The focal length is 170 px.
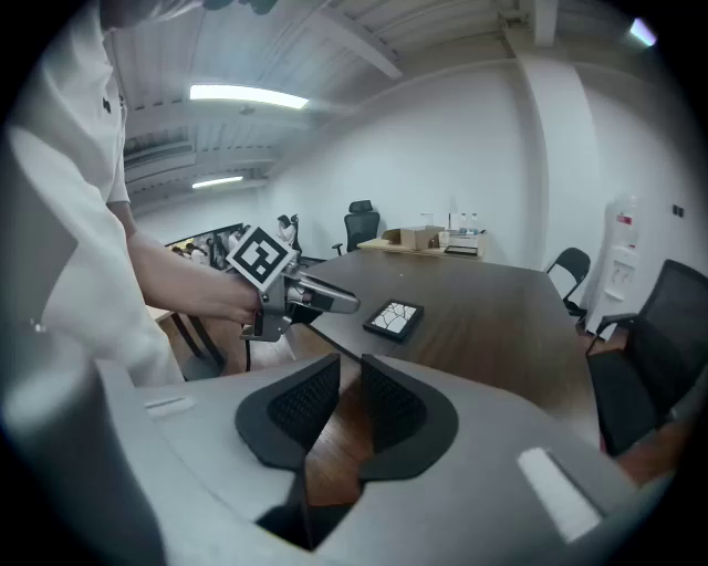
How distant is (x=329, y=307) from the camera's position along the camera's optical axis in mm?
223

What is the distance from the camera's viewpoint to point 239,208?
377.9cm

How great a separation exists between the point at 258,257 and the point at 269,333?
0.10 meters

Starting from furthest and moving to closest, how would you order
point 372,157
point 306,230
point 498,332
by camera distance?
point 306,230 → point 372,157 → point 498,332

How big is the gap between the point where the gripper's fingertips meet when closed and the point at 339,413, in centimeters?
19.6

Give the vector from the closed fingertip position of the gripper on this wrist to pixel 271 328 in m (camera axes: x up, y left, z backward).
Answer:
(-0.011, 0.102, -0.097)

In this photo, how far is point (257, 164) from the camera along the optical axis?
346.3 cm

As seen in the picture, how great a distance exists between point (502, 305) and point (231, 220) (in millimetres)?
5241

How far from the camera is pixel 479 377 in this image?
0.755 ft

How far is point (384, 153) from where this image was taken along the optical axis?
168.0cm

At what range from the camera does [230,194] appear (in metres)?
3.49

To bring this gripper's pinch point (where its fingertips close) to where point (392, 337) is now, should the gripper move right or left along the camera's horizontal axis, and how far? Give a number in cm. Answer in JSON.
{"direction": "right", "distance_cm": 9.1}

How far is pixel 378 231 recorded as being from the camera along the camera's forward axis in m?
2.16

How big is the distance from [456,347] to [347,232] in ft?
6.58

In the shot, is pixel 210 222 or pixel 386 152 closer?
pixel 386 152

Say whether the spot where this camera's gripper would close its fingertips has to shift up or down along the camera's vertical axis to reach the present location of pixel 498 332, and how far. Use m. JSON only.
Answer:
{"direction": "down", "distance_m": 0.067}

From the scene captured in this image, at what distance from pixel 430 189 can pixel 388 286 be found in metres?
1.52

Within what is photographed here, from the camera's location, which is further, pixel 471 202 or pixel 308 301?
pixel 471 202

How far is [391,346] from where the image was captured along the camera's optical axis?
341 millimetres

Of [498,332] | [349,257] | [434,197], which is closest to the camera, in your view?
[498,332]

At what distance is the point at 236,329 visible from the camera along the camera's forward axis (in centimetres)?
148.3

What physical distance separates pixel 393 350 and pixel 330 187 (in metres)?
2.68

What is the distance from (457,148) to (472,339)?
5.922ft

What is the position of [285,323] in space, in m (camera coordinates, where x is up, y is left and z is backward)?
(-0.058, 0.092, -0.212)

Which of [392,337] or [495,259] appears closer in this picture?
[392,337]

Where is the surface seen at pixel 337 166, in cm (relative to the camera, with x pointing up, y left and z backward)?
(167.7, 24.2, -216.9)

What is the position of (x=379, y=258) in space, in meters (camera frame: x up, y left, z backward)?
(0.128, -0.145, -0.941)
